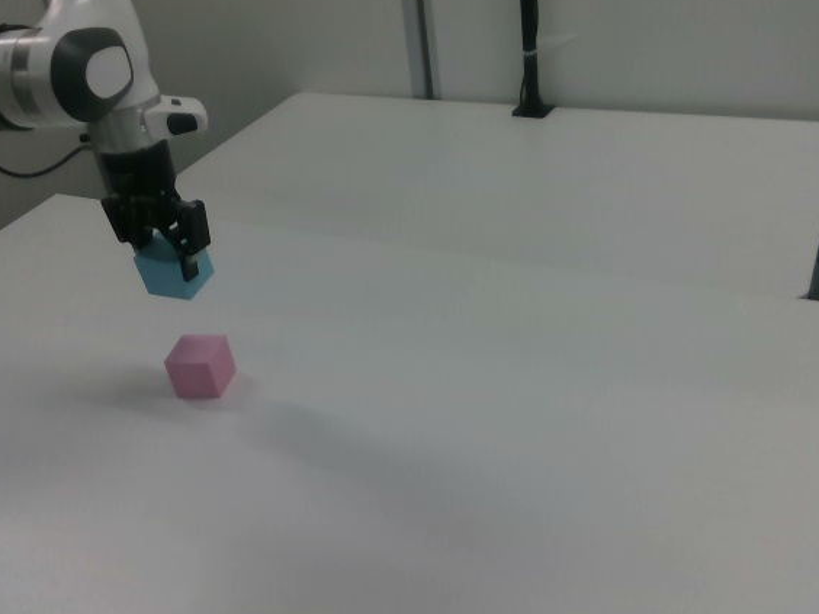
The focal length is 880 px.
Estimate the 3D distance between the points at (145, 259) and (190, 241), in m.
0.097
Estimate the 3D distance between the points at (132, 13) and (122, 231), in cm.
27.2
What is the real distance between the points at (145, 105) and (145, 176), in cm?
8.1
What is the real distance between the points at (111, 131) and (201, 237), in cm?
16.2
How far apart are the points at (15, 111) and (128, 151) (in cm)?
14.2
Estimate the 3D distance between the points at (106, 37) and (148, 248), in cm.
29.3
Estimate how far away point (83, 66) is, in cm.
84.9
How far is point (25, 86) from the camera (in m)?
0.847
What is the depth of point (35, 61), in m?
0.841
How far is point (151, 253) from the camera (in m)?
1.105
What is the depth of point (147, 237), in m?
1.096
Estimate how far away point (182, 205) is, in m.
1.021
